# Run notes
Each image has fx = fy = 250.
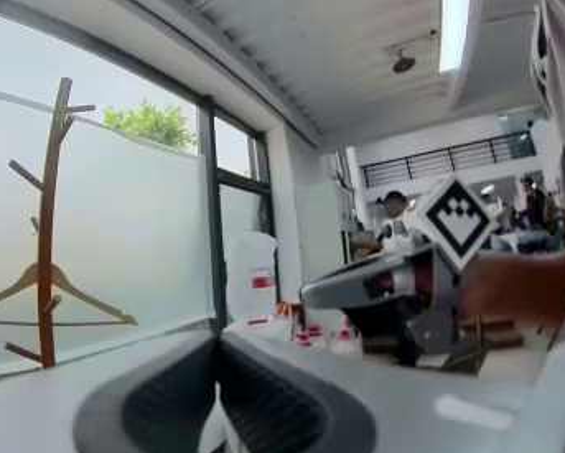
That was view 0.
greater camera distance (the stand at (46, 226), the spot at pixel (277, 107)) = spot at pixel (277, 107)
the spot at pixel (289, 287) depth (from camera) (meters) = 2.6
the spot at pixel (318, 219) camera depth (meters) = 2.4
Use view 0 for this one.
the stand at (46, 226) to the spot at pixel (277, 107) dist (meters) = 2.5
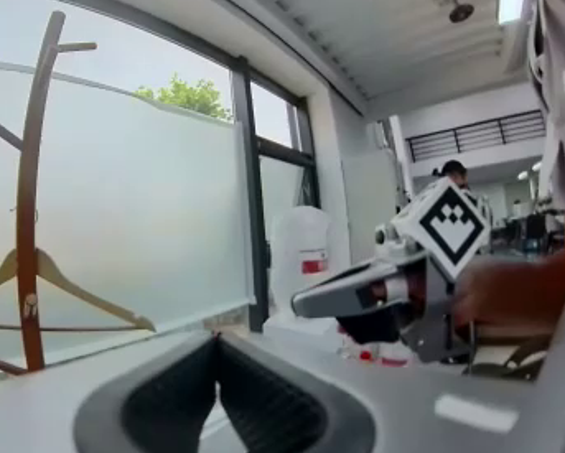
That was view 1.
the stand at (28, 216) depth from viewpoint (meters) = 0.3
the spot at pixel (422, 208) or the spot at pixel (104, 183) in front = spot at pixel (422, 208)
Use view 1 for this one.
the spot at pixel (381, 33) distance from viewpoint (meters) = 1.9
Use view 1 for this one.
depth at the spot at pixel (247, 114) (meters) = 1.6
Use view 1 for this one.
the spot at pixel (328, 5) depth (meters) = 1.6
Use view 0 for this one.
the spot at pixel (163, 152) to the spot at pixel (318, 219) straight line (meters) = 1.5
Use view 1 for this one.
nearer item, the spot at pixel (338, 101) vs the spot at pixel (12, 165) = spot at pixel (12, 165)
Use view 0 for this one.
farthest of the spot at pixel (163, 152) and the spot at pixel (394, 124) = spot at pixel (394, 124)
